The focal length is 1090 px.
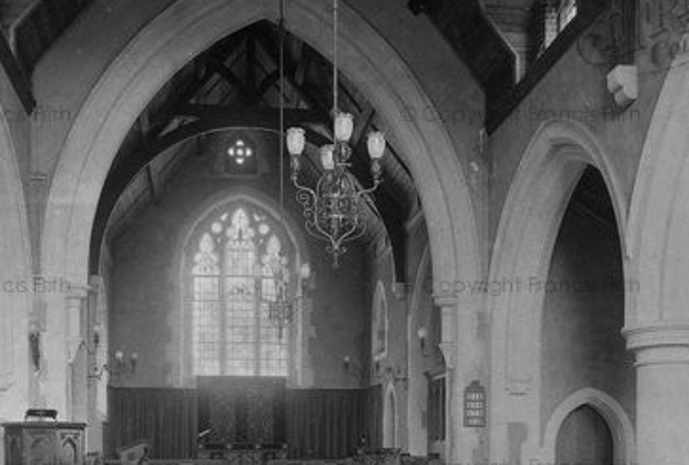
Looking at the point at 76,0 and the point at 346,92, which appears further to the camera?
the point at 346,92

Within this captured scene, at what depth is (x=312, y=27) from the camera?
1598cm

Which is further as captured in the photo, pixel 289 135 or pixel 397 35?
pixel 397 35

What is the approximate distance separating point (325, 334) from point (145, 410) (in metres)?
4.75

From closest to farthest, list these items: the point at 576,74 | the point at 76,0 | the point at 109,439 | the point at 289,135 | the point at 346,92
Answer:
the point at 289,135 → the point at 576,74 → the point at 76,0 → the point at 346,92 → the point at 109,439

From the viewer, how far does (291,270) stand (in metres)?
26.2

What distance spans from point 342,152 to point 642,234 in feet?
10.0

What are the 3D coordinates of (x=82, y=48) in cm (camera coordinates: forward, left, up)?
(1522, 369, 260)

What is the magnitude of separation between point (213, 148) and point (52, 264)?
473 inches

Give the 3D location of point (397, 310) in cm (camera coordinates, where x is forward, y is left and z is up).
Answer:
(2258, -110, -161)

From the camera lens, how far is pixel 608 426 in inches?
648

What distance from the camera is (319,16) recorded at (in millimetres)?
15898

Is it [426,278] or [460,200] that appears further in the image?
[426,278]

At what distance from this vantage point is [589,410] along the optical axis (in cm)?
1657

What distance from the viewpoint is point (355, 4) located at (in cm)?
1594

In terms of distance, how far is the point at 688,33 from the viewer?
9.74 metres

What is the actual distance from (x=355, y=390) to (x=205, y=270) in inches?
185

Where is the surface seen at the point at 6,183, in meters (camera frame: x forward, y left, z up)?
(13.58, 4.29, 0.63)

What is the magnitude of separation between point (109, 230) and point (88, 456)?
941cm

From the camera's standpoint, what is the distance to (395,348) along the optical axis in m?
22.5

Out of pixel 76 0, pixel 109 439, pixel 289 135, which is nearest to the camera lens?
pixel 289 135

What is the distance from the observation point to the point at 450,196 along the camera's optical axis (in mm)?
15948

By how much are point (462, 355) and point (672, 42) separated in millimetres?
6582
